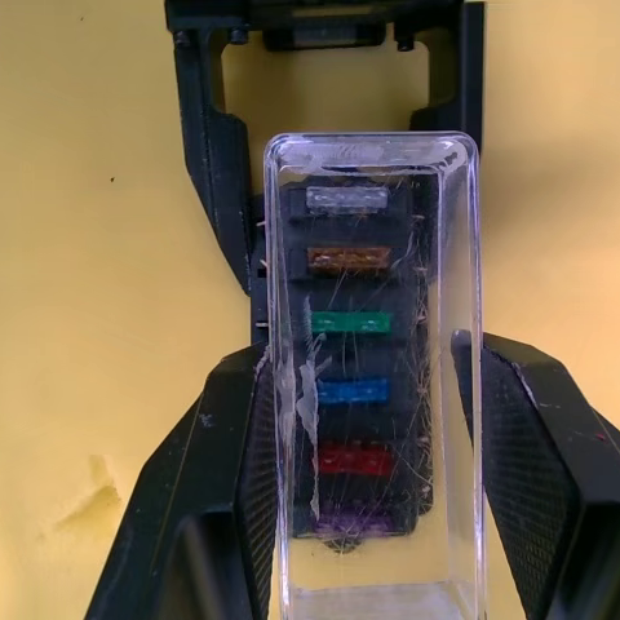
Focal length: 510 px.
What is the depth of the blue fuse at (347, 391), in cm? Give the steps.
Actual size ≈ 1.5 cm
Opposite edges: (318, 392), (387, 390)
Apparent size = √((387 − 318)² + (392 − 390)²) = 69 px
Distance = focal length × actual size / apparent size = 510 × 1.5 / 69 = 11.1 cm
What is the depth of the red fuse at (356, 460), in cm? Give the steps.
Actual size ≈ 1.6 cm
Opposite edges: (319, 459), (393, 461)
Apparent size = √((393 − 319)² + (461 − 459)²) = 74 px
Distance = focal length × actual size / apparent size = 510 × 1.6 / 74 = 11.0 cm
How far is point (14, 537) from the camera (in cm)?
14.4
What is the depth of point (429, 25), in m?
0.126
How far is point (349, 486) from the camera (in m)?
0.111
